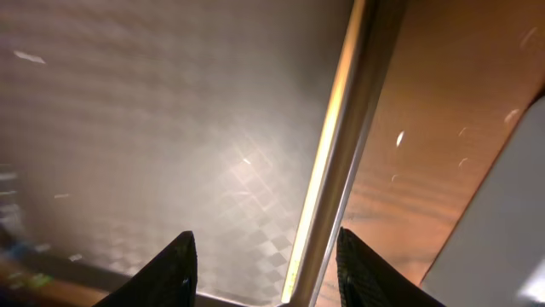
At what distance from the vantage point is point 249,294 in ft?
0.778

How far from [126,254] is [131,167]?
0.288 ft

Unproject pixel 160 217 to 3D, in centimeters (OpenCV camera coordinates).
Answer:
(-8.9, 5.3, 22.4)

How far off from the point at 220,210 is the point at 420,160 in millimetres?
144

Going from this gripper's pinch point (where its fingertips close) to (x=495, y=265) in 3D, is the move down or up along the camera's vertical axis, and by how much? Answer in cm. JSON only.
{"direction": "down", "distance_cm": 2.8}

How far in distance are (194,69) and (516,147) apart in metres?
0.200

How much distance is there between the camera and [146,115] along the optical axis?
0.195 metres

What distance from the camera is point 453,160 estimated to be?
0.173 m

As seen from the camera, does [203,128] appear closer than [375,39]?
No

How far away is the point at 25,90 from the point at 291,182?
20.9 cm

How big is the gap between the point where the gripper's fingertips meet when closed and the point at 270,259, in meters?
0.136

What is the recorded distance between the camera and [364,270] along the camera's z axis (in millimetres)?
76

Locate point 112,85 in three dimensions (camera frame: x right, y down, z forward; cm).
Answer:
(-11.0, -4.6, 19.2)

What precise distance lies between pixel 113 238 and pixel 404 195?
0.238 metres

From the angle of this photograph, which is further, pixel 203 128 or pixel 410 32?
pixel 203 128

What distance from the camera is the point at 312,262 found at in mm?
215

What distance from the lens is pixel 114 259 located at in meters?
0.248

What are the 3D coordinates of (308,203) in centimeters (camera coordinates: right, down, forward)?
(2.8, 3.7, 19.8)

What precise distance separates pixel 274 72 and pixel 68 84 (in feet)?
0.493

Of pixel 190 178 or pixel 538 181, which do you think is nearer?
pixel 538 181

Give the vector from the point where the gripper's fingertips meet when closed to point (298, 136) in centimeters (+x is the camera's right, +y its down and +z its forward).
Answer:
(1.9, -4.5, 8.8)

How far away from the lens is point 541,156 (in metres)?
0.143

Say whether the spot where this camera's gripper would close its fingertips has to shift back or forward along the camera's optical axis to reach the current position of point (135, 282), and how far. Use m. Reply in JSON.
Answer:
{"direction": "back", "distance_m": 0.031}

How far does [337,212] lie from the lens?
198mm

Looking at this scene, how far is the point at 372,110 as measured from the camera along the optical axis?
0.170m
